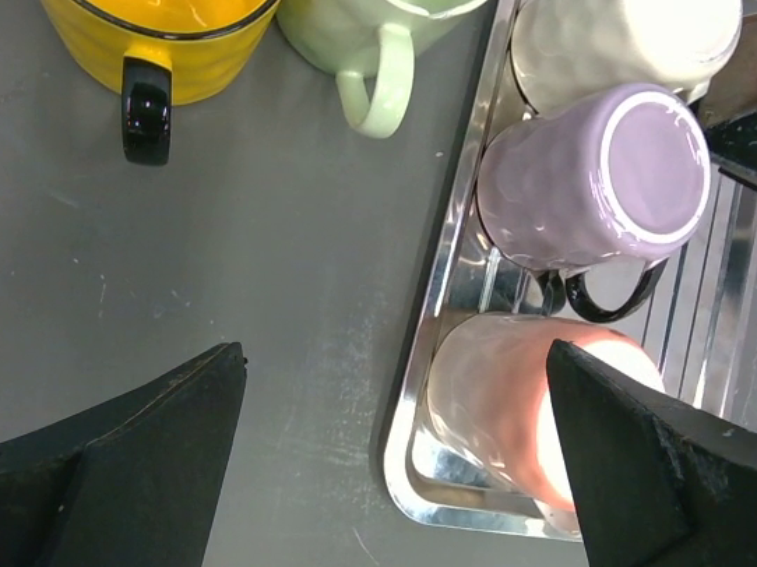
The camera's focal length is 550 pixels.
**Across the image, toward the yellow mug @ x=151, y=37, which way does the silver tray @ x=692, y=326 need to go? Left or right?**
left

**In the image, should the yellow mug @ x=151, y=37 move up or down to reach the silver tray @ x=692, y=326?**
down

**Tell me whether the silver tray @ x=692, y=326 has to head closer to the camera or farther from the camera to reach the yellow mug @ x=151, y=37.**
closer

